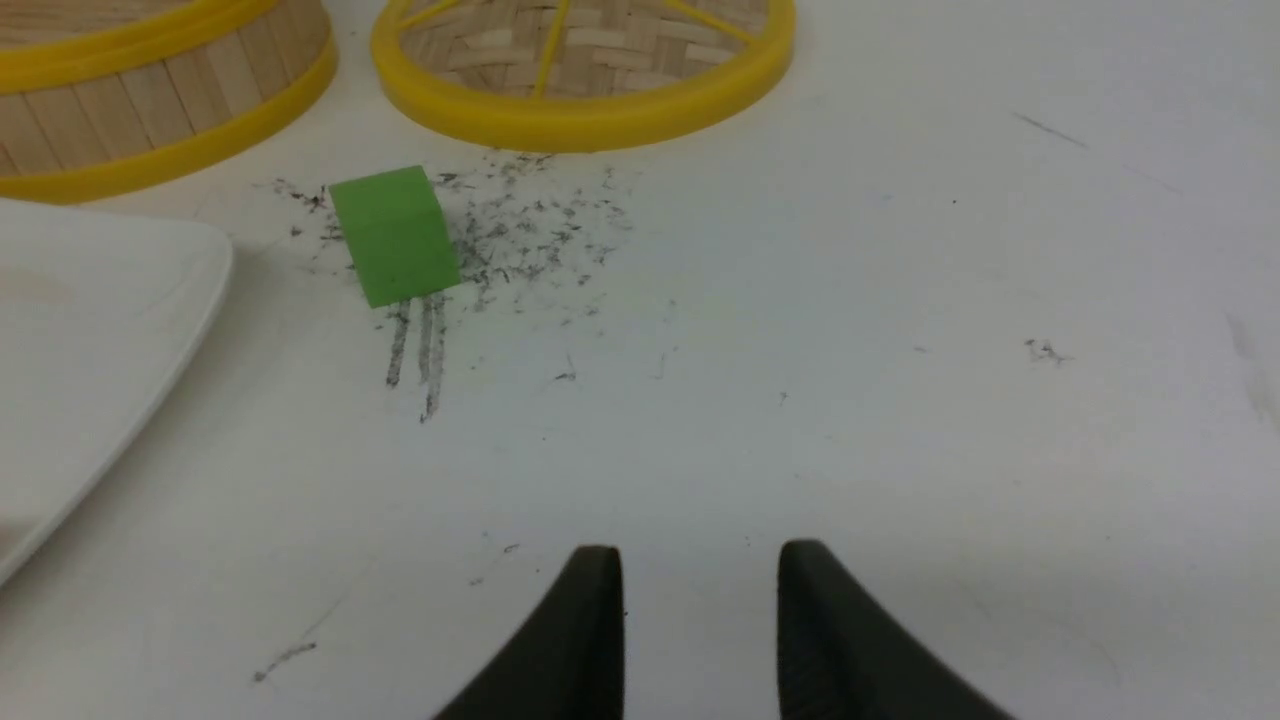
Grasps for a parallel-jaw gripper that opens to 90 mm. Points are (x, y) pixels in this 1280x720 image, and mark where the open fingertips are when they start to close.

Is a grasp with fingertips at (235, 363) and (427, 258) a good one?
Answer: No

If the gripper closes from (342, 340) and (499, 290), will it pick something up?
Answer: No

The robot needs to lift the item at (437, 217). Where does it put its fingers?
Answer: [[324, 276], [473, 237]]

